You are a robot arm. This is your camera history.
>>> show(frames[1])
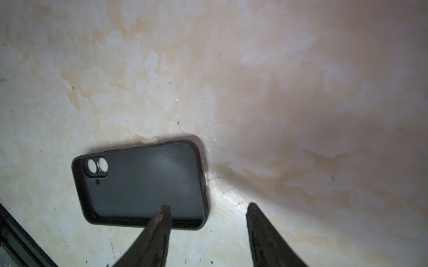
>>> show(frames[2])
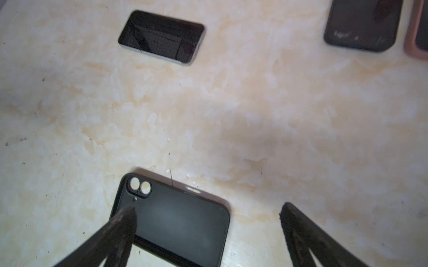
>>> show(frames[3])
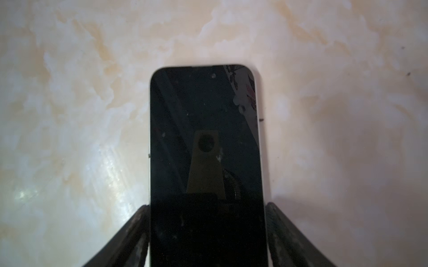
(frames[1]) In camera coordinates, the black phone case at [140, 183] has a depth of 150 mm.
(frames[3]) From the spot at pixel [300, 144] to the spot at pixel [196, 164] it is 72 mm.
